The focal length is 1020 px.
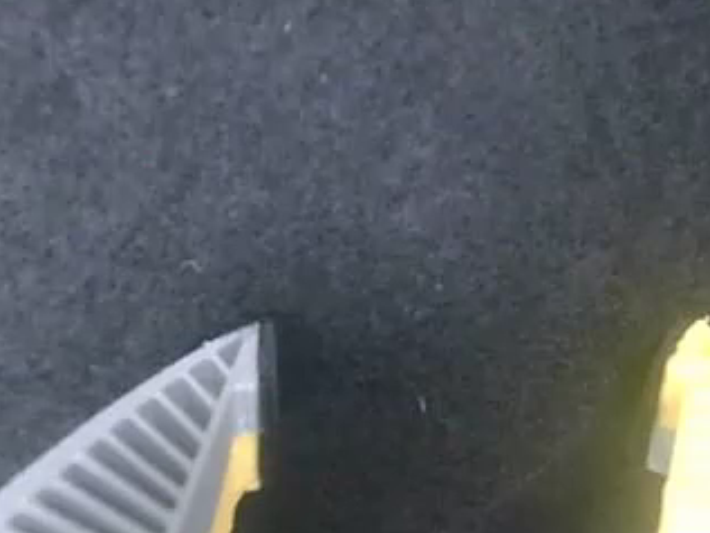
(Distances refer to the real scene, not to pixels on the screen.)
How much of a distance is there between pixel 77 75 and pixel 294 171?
0.086 ft

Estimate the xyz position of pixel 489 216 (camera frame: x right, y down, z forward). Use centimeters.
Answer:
(1.7, -0.6, 12.5)

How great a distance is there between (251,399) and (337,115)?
1.33 inches

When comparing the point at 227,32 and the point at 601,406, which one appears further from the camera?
the point at 601,406

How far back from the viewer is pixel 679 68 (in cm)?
12.9

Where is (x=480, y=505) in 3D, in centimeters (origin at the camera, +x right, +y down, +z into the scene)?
(1.6, 3.1, 13.4)

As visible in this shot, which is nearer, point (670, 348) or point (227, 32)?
point (227, 32)

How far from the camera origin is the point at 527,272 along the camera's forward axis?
0.427ft

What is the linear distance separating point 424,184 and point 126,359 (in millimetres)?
41

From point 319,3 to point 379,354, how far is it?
44 mm

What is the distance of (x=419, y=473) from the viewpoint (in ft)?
0.434

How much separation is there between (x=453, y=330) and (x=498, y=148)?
24 mm

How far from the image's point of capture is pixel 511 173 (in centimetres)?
12.5

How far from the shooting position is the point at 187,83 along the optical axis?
113mm

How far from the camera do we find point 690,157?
13.3 centimetres

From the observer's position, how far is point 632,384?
13.9 cm

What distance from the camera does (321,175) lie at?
0.390 feet

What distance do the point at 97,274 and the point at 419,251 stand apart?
3.8 cm

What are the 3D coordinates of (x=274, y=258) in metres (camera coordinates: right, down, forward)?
(-0.010, -0.001, 0.121)

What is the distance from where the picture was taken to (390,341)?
0.418 ft
